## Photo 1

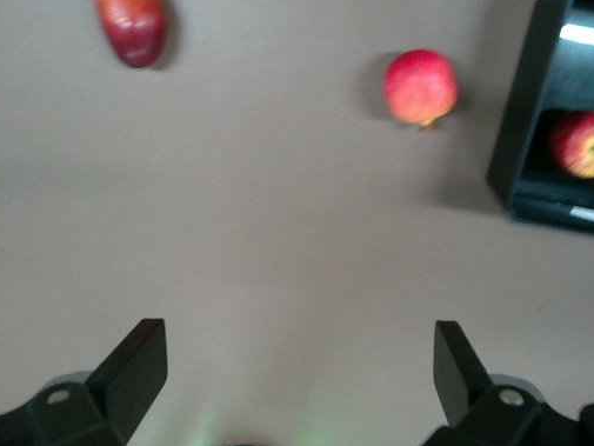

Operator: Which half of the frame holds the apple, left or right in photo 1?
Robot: right
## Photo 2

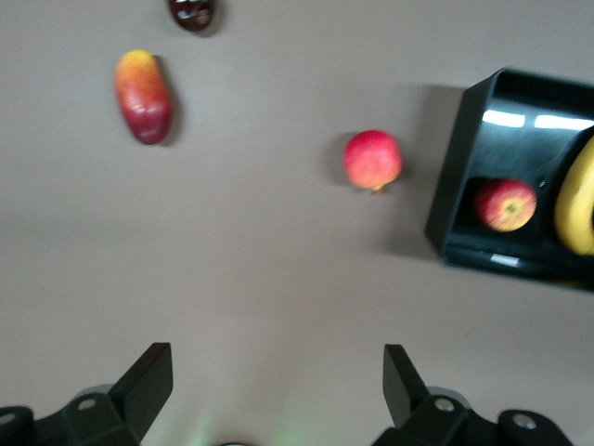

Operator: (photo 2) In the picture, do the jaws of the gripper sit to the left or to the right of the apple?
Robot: left
